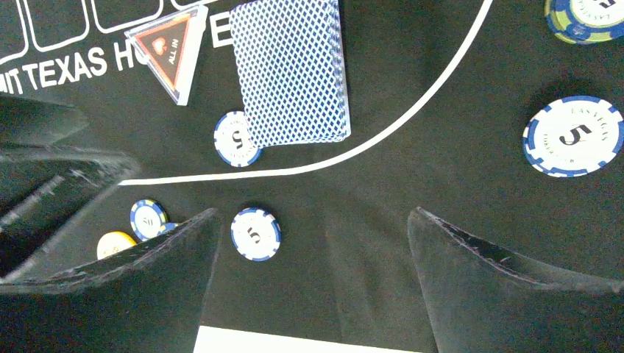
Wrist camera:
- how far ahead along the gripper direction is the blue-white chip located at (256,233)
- The forward offset of the blue-white chip located at (256,233) from the gripper's fingertips along the gripper's axis is 3.5 centimetres.
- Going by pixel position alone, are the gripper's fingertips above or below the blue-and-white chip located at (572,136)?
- In the image, the gripper's fingertips are below the blue-and-white chip located at (572,136).
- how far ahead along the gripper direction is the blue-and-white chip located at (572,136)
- The forward offset of the blue-and-white chip located at (572,136) from the gripper's fingertips along the gripper's axis is 3.6 centimetres.
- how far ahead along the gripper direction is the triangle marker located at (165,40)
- The forward offset of the triangle marker located at (165,40) from the gripper's fingertips along the gripper's axis is 14.1 centimetres.
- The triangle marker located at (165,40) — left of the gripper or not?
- yep
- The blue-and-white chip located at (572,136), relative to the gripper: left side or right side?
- Measured against the claw, the blue-and-white chip located at (572,136) lies right.
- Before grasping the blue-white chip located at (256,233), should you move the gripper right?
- nope
